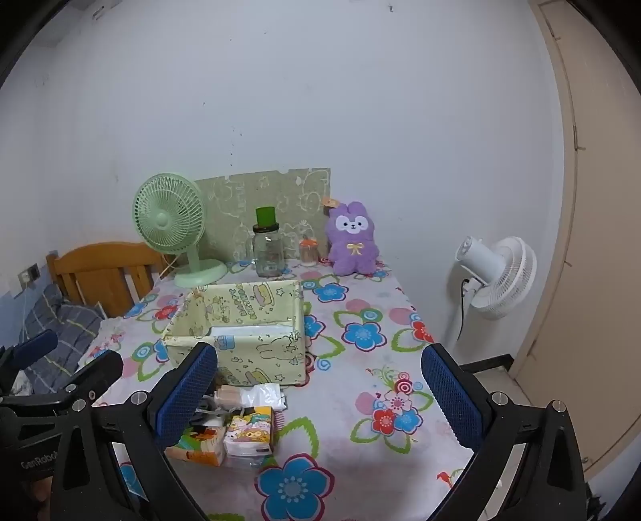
Which appears later when sweeping across the photo from right to left, the purple plush bunny or the green fan at x=168, y=203?
Answer: The green fan
To get the green fan at x=168, y=203 centred in the shot as soon as possible, should the camera turn right or left?
Answer: Left
Tap the purple plush bunny on its left side, camera view. Does the purple plush bunny end up farther or closer, relative to the white floor fan at x=504, y=268?
Answer: Closer
